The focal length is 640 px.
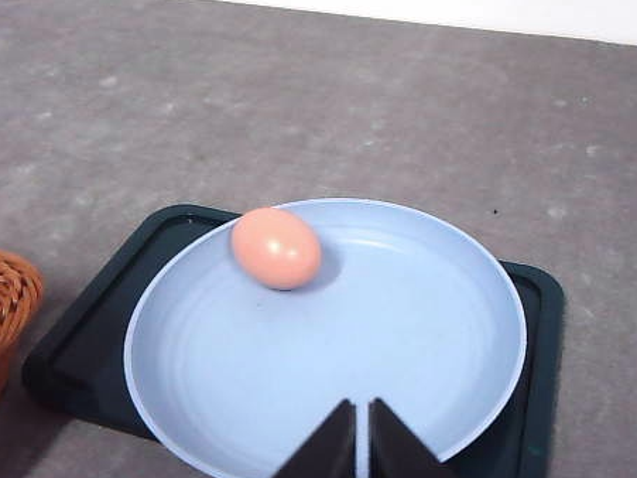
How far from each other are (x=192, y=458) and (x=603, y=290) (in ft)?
0.82

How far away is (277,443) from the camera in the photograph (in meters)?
0.30

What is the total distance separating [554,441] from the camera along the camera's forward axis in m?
0.29

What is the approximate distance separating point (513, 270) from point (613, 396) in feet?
0.30

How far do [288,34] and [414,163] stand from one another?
0.26m

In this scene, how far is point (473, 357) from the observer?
319mm

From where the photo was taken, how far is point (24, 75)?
0.62m

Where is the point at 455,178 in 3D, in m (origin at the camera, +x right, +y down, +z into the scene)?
(0.099, -0.044, 0.459)

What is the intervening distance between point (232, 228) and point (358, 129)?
18.4 centimetres

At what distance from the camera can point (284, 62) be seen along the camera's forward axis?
0.61 metres

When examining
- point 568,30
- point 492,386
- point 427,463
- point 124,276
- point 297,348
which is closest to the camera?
point 427,463

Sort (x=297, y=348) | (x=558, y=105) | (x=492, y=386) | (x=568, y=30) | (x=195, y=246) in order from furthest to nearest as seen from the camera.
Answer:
1. (x=568, y=30)
2. (x=558, y=105)
3. (x=195, y=246)
4. (x=297, y=348)
5. (x=492, y=386)

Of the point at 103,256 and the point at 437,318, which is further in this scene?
the point at 103,256

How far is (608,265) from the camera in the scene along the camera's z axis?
15.05 inches

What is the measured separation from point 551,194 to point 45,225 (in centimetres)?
34.6

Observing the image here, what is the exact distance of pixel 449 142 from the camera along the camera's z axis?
1.626 feet

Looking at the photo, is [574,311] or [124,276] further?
[124,276]

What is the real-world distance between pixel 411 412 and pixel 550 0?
0.48 m

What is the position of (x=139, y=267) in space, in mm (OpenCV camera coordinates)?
(-110, 18, 400)

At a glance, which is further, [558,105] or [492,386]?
[558,105]

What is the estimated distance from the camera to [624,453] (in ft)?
0.94

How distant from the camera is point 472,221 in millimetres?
423

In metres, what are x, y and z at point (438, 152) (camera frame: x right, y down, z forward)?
(0.092, -0.067, 0.488)
